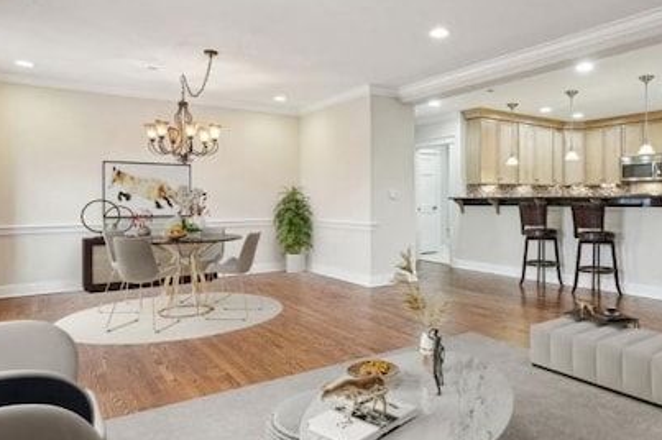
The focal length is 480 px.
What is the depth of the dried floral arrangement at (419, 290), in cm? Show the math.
Edges: (396, 263), (442, 326)
Physical size ≈ 33.8 cm
Apparent size = √((442 - 396)² + (326 - 263)²) = 78 px
Distance from the camera = focal length · physical size / apparent size = 480 · 33.8 / 78 = 208.0 cm
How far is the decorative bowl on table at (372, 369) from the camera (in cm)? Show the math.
Edges: (346, 369), (398, 368)
Physical size ≈ 21.5 cm
Apparent size = √((398 - 346)² + (369 - 368)²) = 52 px
Distance from the camera = focal length · physical size / apparent size = 480 · 21.5 / 52 = 198.5 cm
